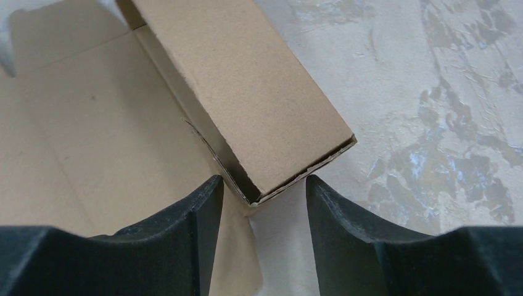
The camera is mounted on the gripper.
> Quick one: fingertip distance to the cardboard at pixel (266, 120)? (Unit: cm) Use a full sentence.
The gap between the jaw tips and the cardboard at pixel (266, 120) is about 4.7 cm.
